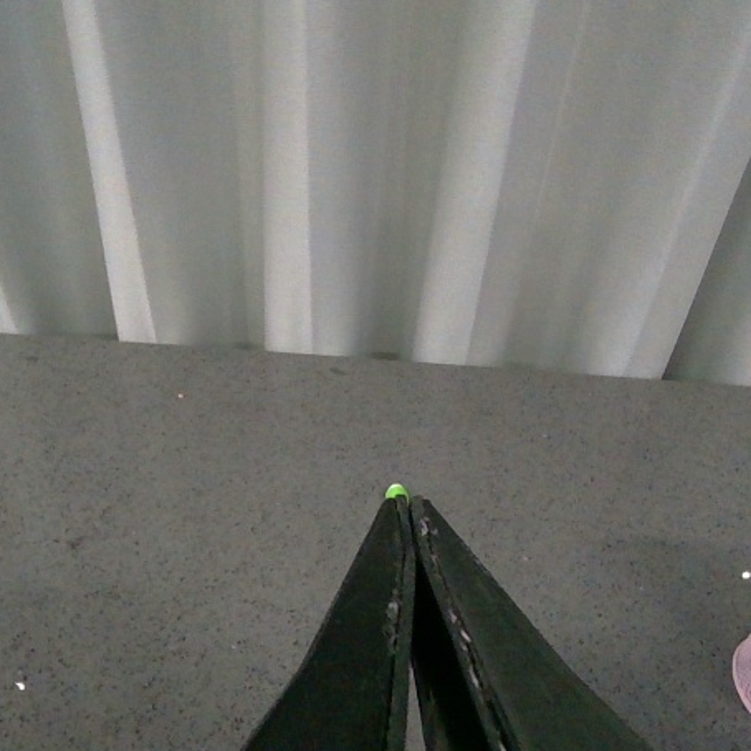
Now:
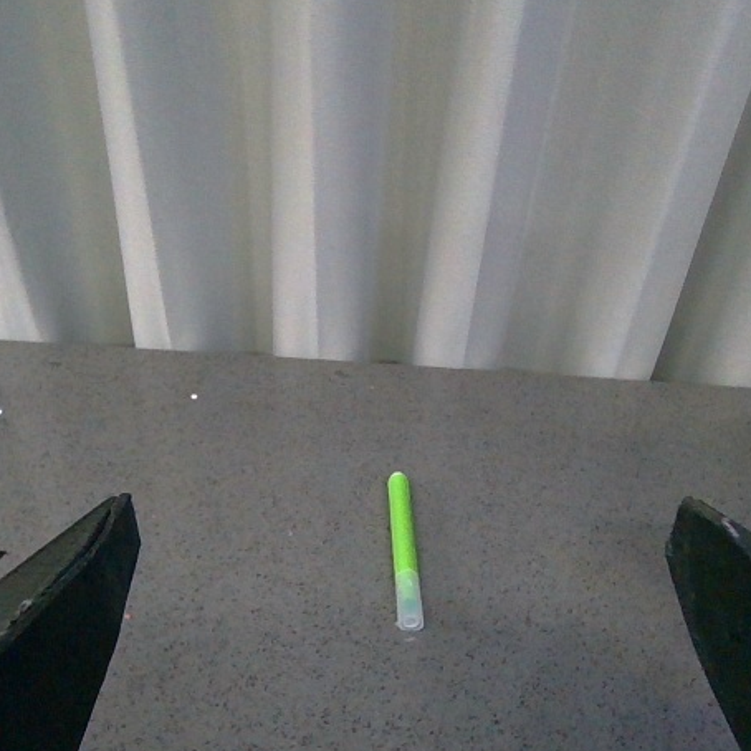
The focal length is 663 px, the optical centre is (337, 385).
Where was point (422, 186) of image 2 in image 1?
[425, 171]
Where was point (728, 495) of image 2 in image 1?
[747, 508]
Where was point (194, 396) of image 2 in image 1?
[180, 395]
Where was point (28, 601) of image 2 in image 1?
on the gripper
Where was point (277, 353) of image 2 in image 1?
[268, 347]
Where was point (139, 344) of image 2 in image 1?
[122, 337]
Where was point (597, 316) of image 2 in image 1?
[609, 312]
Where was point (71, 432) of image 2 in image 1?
[48, 436]
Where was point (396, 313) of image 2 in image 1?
[395, 306]
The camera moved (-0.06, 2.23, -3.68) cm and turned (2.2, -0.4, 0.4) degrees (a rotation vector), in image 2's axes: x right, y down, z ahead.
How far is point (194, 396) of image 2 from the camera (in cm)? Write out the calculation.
In image 1: (180, 395)
Lens distortion: small
Without the rotation = (180, 395) rotated by (-2.2, 0.4, -0.4) degrees = (185, 422)
Shift in y = 422 - 396 = 26 px
Pixels from centre = 422 - 385 = 37 px
Depth = (focal length * move down - pixels from centre * move ahead) / shift = (663 * 2.23 - 37 * (-3.68)) / 26 = (1478.49 - (-136.16)) / 26 = 1614.65 / 26 = 62.1 cm
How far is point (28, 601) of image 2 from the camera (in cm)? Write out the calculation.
In image 1: it moves with the camera, so can't triangulate
Depth ~ 7.3 cm
